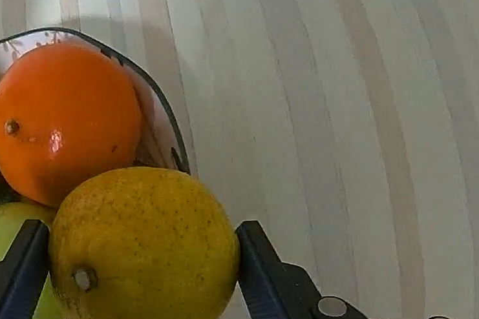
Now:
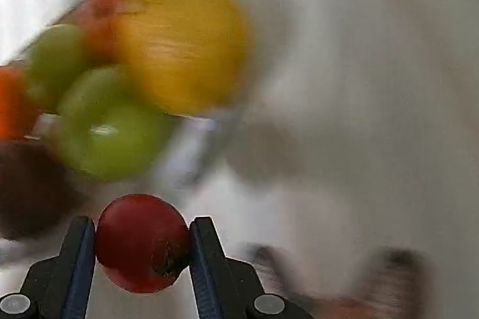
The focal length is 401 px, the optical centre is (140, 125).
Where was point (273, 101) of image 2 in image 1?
hidden
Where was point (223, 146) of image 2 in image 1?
hidden
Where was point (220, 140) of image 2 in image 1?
hidden
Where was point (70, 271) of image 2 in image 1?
on the gripper
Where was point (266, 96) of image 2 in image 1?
hidden
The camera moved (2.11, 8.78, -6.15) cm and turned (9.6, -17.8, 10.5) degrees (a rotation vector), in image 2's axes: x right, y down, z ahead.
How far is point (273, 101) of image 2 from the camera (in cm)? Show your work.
Match in image 1: hidden, so can't triangulate
Depth ~ 19.7 cm
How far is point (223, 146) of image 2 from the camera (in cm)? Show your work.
Match in image 1: hidden, so can't triangulate
Depth ~ 20.8 cm
